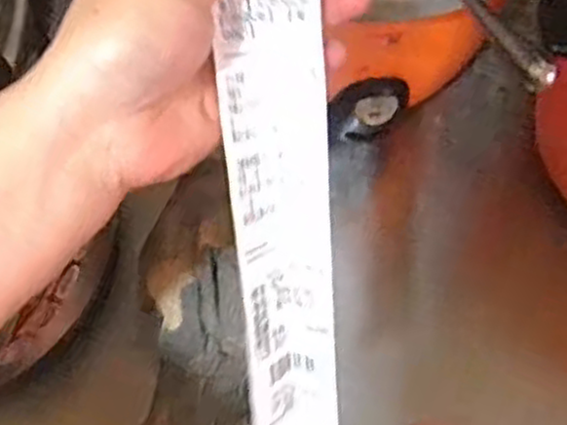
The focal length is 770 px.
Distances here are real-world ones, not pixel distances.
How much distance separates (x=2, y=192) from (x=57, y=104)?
0.04 m

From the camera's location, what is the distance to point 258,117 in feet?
1.08

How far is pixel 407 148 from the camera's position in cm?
71.9

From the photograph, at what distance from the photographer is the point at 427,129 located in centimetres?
72.2

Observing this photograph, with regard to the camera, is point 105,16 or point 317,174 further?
point 317,174

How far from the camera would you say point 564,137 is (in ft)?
2.04

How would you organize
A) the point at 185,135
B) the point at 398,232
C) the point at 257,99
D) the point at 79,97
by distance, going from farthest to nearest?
the point at 398,232 → the point at 257,99 → the point at 185,135 → the point at 79,97

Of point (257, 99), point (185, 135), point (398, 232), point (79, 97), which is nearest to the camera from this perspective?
point (79, 97)

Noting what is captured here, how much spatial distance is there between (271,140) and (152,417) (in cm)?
33.9

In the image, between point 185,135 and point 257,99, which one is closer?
point 185,135

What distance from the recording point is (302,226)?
34.3cm

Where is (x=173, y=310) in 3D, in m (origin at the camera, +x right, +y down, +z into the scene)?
(-0.084, 0.075, 0.590)

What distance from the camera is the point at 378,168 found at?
713 millimetres

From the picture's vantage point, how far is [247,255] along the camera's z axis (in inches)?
12.94

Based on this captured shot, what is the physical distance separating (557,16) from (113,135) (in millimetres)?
404

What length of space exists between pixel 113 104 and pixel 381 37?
339mm

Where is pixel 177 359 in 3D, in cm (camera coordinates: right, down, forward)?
(-8.2, 11.4, 59.8)

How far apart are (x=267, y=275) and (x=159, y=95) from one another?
10.4 cm

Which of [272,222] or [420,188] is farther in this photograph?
[420,188]

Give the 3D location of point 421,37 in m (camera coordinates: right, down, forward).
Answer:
(0.102, -0.130, 0.577)

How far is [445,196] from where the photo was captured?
71.5cm

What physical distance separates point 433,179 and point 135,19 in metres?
0.49

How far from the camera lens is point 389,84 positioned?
61.2cm
